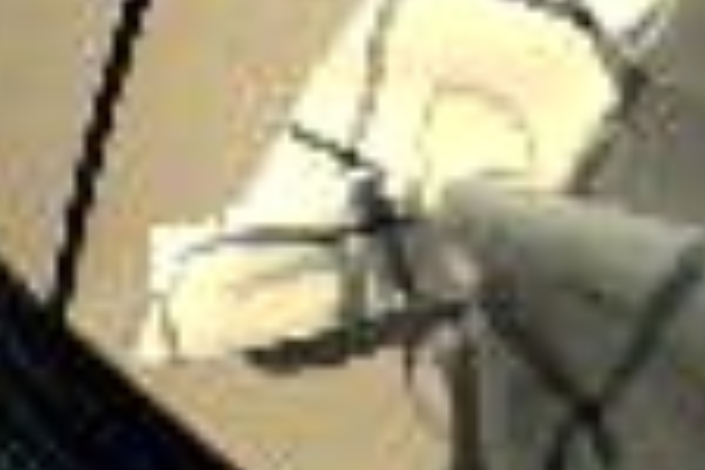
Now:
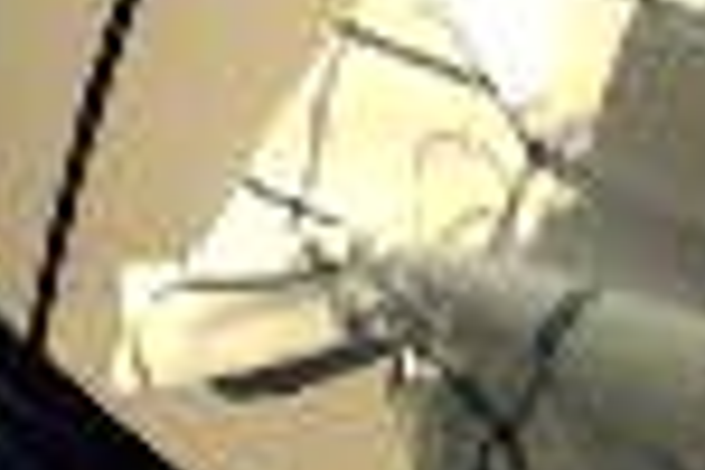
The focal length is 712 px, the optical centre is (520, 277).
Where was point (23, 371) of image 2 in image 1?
[47, 342]
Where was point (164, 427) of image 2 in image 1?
[195, 401]
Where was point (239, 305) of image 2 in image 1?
[276, 270]
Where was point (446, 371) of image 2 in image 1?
[512, 341]
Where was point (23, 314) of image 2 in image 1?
[45, 286]
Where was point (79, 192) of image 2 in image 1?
[99, 168]
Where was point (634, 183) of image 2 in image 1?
out of view
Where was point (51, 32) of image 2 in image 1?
out of view
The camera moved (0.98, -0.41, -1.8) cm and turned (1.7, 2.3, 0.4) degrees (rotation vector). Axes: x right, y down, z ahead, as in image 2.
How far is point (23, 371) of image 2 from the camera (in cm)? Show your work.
Match in image 1: (47, 342)
Lens distortion: too large to triangulate
Depth by eye ≈ 36.4 cm
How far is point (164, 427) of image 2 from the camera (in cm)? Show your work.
Match in image 1: (195, 401)
Lens distortion: too large to triangulate
Depth by eye ≈ 25.3 cm
